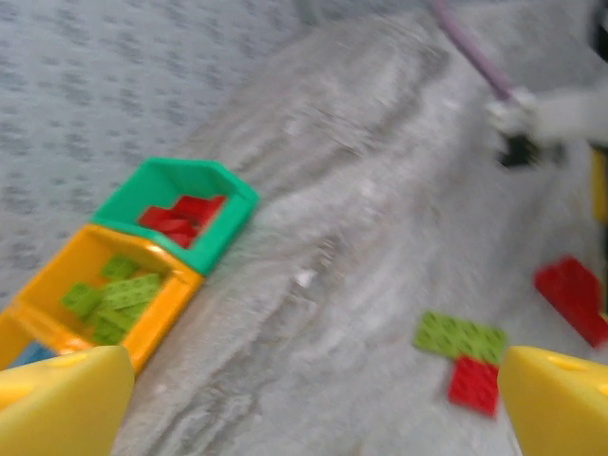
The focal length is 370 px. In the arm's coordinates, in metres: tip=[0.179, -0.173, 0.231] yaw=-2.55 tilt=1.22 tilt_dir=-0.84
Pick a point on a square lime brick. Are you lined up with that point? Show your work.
Square lime brick: pixel (448, 336)
Going straight down, the gripper lands: below the picture
Error right in the picture ≈ 0.038 m
Error up in the picture ≈ 0.100 m
Picture right, in the arm's axes = (cos(yaw), sin(yaw)) = (cos(-2.55), sin(-2.55)) = (-0.830, -0.558)
Picture up, in the arm's axes = (-sin(yaw), cos(yaw)) = (0.558, -0.830)
Move = error right × picture right + error up × picture up = 0.038 × (-0.830, -0.558) + 0.100 × (0.558, -0.830) = (0.024, -0.104) m
New position = tip + move = (0.179, -0.173) + (0.024, -0.104) = (0.203, -0.277) m
Distance to move = √(0.024² + (-0.104)²) = 0.107 m
Lined up (within 0.02 m)? 0.107 ≥ 0.02, so no
